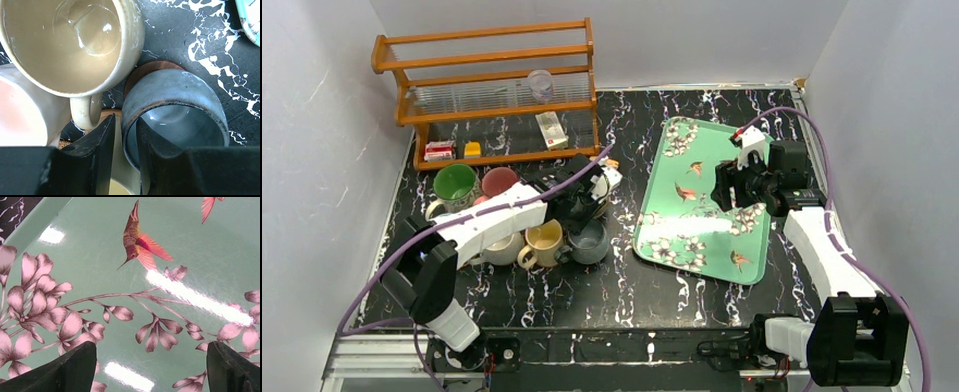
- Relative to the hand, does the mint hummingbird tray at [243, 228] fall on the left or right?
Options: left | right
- right
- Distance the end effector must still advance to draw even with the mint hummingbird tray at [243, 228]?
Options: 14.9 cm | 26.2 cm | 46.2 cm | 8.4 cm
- 14.9 cm
